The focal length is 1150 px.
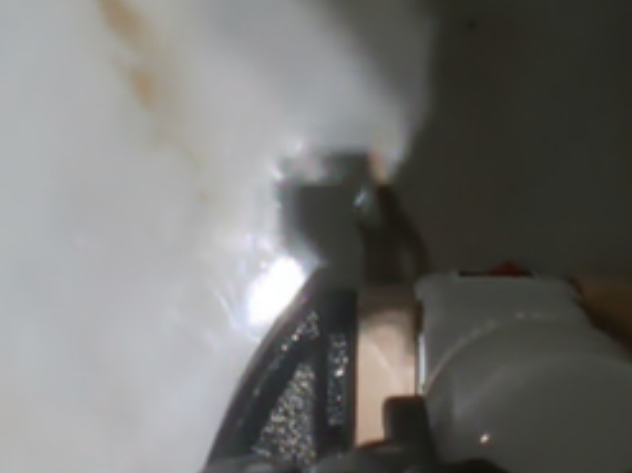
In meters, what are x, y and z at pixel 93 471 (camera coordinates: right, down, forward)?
(-0.060, 0.063, 0.319)

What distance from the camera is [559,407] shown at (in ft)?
0.61

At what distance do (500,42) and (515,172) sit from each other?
0.04 meters

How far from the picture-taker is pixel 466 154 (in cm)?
30.3

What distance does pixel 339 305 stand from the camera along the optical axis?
0.27 metres

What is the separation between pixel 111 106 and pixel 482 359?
0.14m

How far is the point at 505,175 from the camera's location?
0.994 feet

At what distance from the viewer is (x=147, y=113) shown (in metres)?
0.31

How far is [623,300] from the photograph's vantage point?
0.896 ft

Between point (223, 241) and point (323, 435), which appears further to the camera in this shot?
point (223, 241)

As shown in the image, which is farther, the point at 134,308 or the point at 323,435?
the point at 134,308

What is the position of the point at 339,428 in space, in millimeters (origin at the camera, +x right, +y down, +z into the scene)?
(5, 44, 268)

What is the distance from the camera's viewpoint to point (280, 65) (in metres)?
0.30

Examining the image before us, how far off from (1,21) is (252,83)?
68 mm

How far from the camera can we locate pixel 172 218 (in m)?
0.31

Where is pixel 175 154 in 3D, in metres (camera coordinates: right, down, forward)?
(-0.037, -0.022, 0.307)

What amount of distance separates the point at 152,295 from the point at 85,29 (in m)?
0.07

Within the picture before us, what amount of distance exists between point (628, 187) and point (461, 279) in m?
0.07

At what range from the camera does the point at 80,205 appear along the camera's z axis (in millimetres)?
310

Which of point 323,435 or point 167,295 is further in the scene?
point 167,295

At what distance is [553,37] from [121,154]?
118 mm
